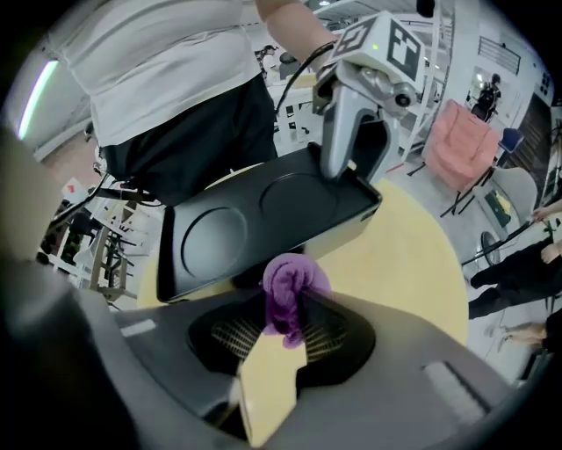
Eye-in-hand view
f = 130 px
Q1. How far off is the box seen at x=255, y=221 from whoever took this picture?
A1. Looks like 129 millimetres.

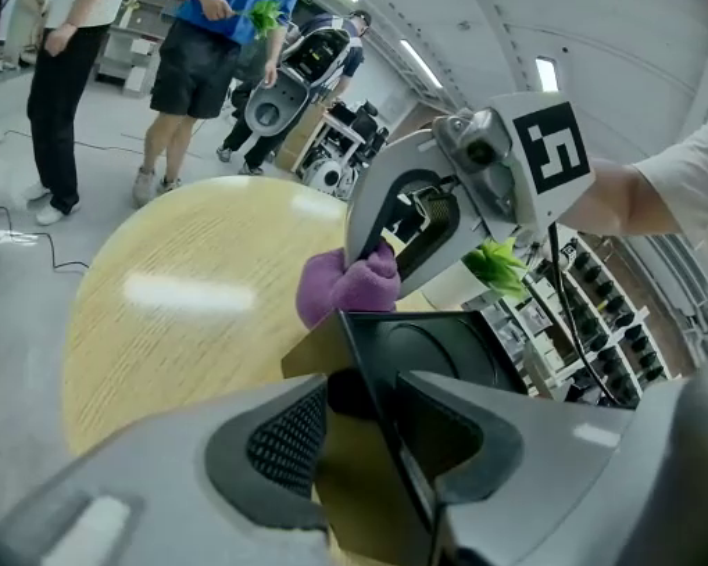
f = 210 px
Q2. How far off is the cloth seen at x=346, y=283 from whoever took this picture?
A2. Looks like 138 millimetres.

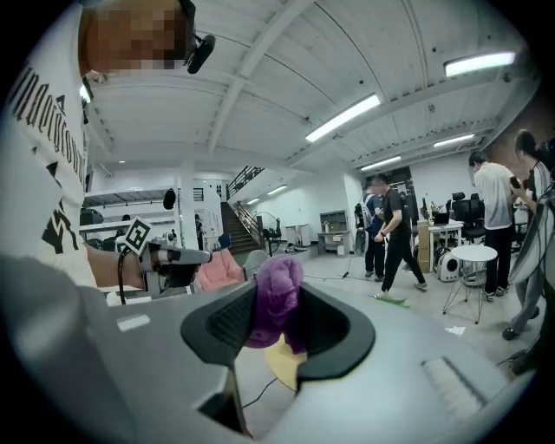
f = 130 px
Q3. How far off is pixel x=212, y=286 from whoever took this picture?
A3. Looks like 1578 millimetres.

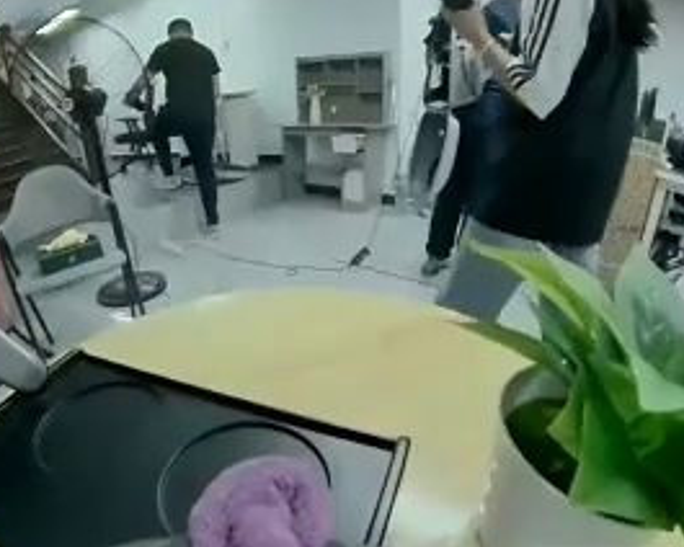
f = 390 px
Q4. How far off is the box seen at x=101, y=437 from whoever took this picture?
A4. Looks like 180 millimetres.

